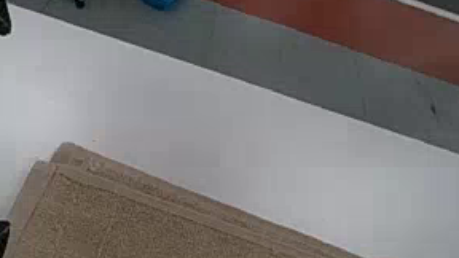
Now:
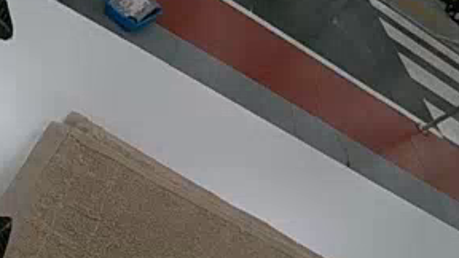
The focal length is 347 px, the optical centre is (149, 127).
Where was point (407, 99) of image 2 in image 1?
out of view
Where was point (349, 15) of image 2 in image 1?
out of view
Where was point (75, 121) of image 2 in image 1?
[67, 154]
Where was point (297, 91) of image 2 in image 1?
[359, 36]
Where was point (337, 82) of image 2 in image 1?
[408, 15]
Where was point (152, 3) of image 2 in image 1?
out of view
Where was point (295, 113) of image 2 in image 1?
[360, 62]
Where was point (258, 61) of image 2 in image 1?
[309, 11]
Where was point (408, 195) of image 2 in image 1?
out of view
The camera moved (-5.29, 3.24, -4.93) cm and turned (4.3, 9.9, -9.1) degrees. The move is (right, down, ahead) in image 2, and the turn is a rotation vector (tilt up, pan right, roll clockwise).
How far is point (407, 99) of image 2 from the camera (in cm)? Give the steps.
Same point in image 1: out of view, so can't triangulate
Depth ≈ 331.7 cm
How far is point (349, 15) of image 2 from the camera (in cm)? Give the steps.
Same point in image 1: out of view, so can't triangulate
Depth ≈ 429.7 cm
